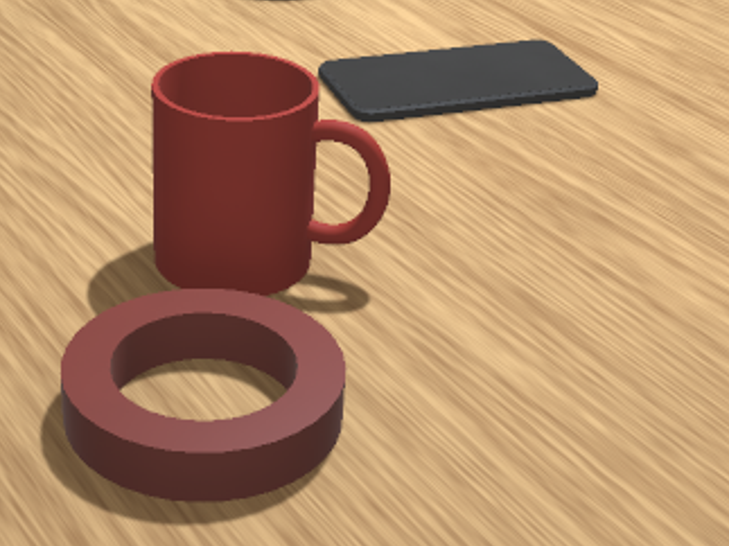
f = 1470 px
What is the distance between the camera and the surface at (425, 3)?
Approximately 102.0 centimeters.

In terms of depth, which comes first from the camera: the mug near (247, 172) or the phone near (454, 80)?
The mug is nearer the lens.

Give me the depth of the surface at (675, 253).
Maybe 74.2 centimeters.

